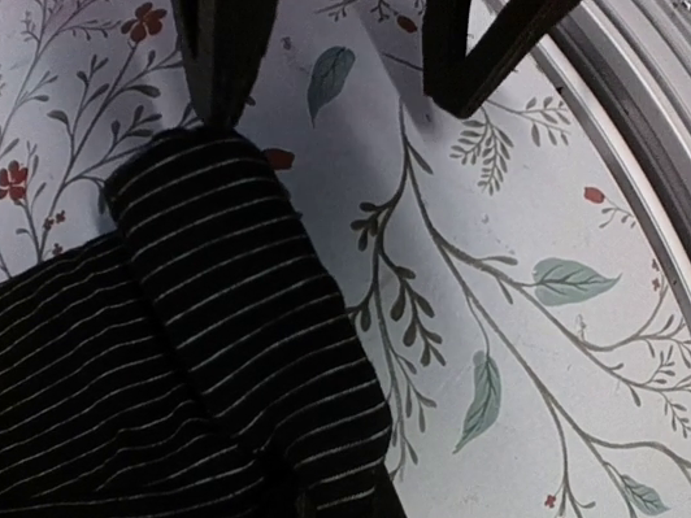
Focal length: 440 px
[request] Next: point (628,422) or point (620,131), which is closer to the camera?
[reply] Point (628,422).
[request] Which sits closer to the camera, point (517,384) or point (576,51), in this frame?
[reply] Point (517,384).
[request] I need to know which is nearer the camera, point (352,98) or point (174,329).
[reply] Point (174,329).
